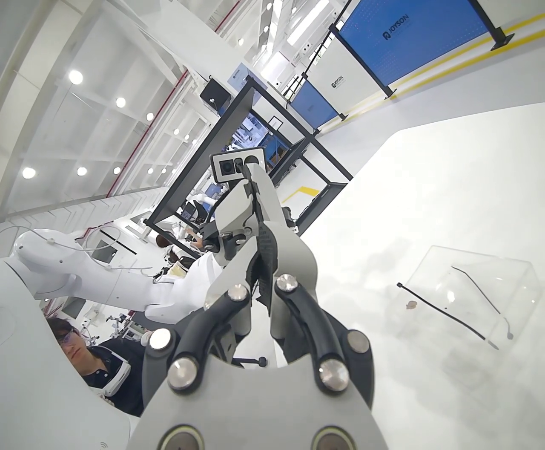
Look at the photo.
(1) Find the depth of the spot at pixel (139, 138).
Solution: 4.36 m
(2) Can you tell how far the spot at pixel (75, 213) is from the camera?
Solution: 3.58 m
(3) how far away is the spot at pixel (102, 127) from the spot at pixel (126, 429)
Solution: 4.34 m
(4) Work out how much farther the spot at pixel (115, 219) lies from the camera than the spot at pixel (383, 73) does.
Solution: 2.52 m
(5) Distance from the spot at pixel (383, 73) to the spot at pixel (115, 219)?
Solution: 5.17 m
